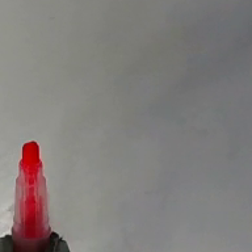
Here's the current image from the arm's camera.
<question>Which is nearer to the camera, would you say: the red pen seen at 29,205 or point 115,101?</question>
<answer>Closer: the red pen seen at 29,205</answer>
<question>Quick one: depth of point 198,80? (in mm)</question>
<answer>It's 220 mm away.</answer>
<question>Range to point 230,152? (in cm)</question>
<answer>Approximately 22.7 cm.</answer>
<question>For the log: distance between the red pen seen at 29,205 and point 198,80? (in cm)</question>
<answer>About 10.9 cm apart.</answer>
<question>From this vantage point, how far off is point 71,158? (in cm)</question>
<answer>Roughly 22.1 cm from the viewpoint.</answer>
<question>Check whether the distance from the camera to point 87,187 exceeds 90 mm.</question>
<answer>Yes.</answer>
